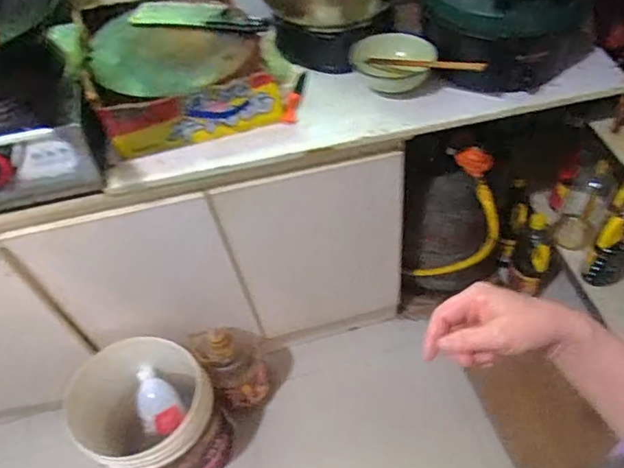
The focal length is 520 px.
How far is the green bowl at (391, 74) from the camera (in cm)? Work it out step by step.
Opposite edges: (349, 59), (437, 59)
True size: about 17.9 cm
Size in the image = 437 - 349 = 88 px
Distance from the camera = focal length * true size / size in the image = 520 * 17.9 / 88 = 105.8 cm
